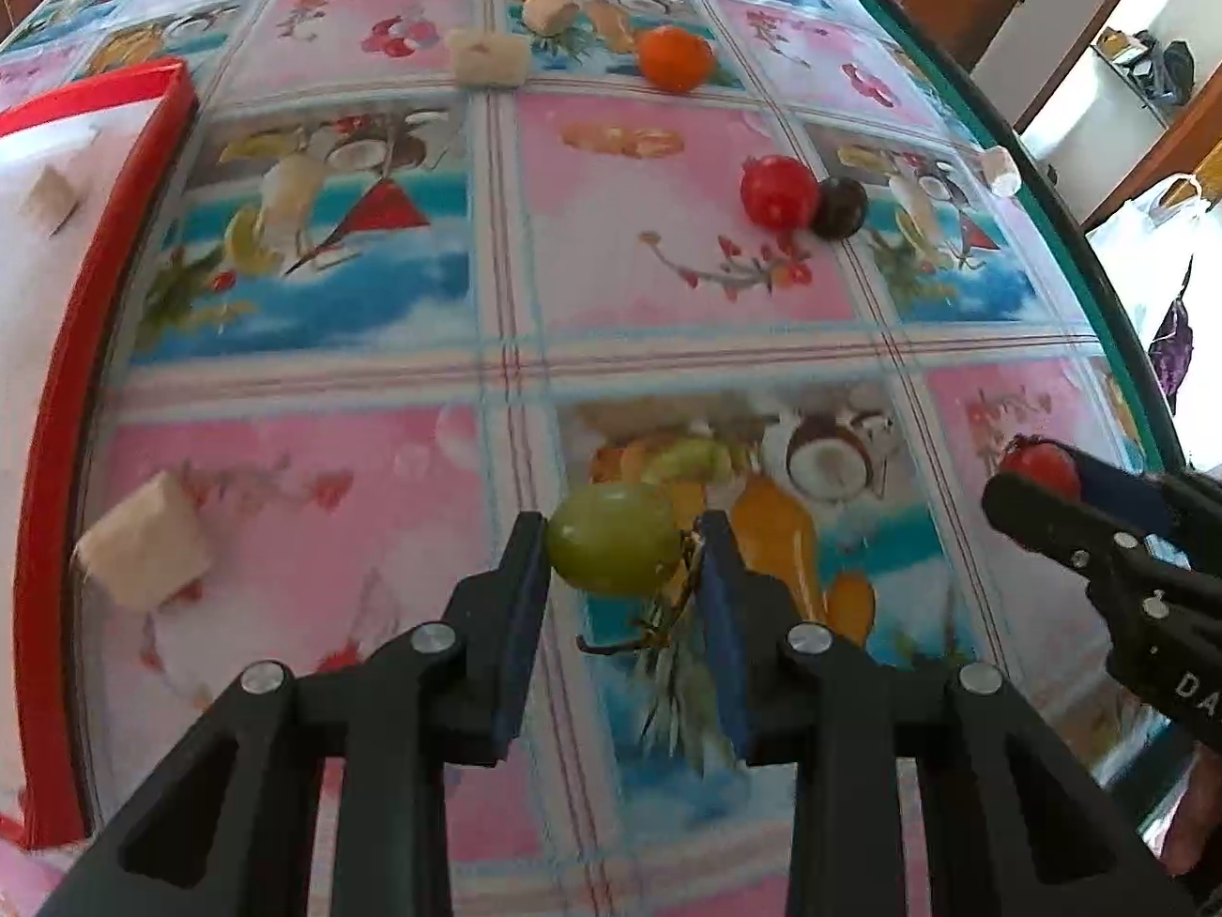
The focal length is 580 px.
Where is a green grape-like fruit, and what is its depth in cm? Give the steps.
Pixel: (613, 536)
Edges: (614, 482), (614, 596)
Apparent span = 596 - 482 = 114 px
True span ~ 2.3 cm
Depth = focal length * true span / apparent span = 580 * 2.3 / 114 = 11.7 cm
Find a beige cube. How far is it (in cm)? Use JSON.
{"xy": [487, 61], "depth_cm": 20.6}
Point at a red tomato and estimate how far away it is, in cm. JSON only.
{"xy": [779, 189], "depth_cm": 20.1}
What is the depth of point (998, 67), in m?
1.136
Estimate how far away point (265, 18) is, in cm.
23.5
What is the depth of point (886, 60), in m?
0.346
